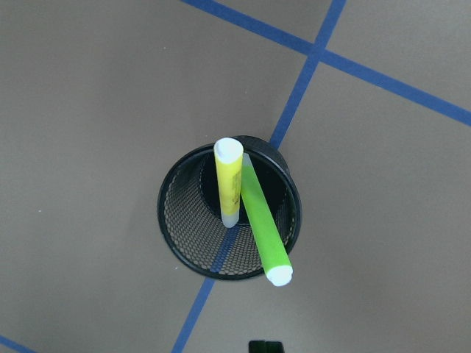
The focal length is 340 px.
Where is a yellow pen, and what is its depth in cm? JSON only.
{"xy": [228, 148], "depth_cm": 18.1}
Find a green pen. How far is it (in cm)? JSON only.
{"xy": [275, 260], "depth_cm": 18.6}
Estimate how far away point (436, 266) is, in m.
0.30
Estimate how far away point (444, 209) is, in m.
0.29
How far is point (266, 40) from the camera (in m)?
0.28
